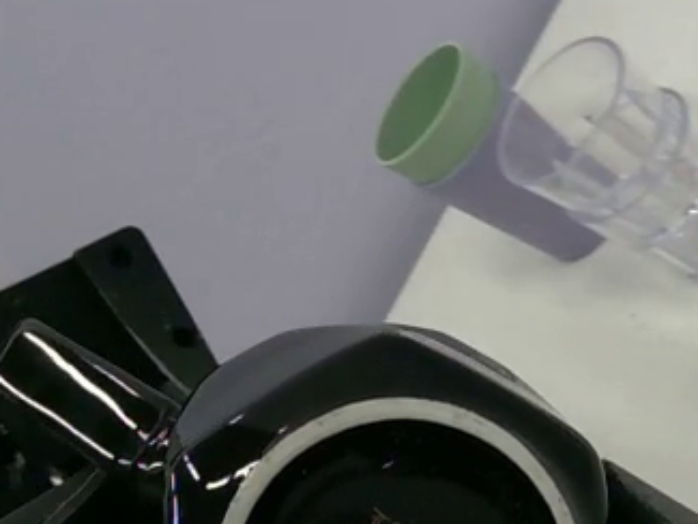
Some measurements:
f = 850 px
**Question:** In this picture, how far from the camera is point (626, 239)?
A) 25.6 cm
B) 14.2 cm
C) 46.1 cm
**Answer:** C

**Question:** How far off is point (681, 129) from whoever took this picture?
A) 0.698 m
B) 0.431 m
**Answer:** B

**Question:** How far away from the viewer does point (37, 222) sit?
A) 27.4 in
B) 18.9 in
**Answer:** A

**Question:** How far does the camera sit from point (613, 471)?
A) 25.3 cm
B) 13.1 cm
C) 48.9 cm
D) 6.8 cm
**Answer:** B

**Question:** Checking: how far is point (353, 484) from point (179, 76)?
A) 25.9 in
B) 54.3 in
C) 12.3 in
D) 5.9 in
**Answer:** A

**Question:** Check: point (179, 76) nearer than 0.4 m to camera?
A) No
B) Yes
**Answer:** A

